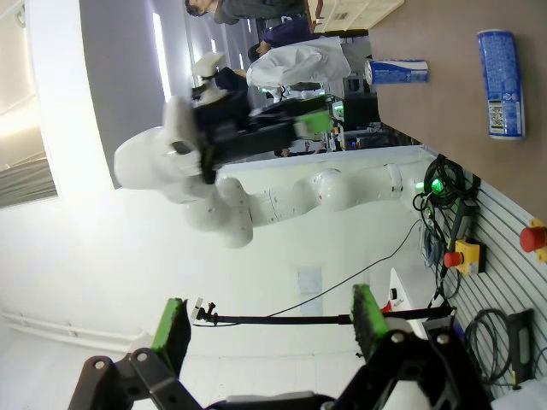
**Question:** Point (x=178, y=249) closer than 440 centimeters to the lens?
**Answer:** Yes.

**Question:** From the camera's point of view, which is nearer: point (x=534, y=236) or point (x=507, y=72)? Tell me briefly.
**Answer:** Point (x=507, y=72) is nearer.

**Question:** If you measured straight from point (x=534, y=236) to point (x=49, y=243) with a ruler, what would you get? A rough figure will do. Tell me briefly.
**Answer:** It comes to 300 centimeters.

**Question:** What's the camera depth reading for point (x=522, y=269)? A rough figure will do. Tell me briefly.
**Answer:** It's about 46 centimeters away.

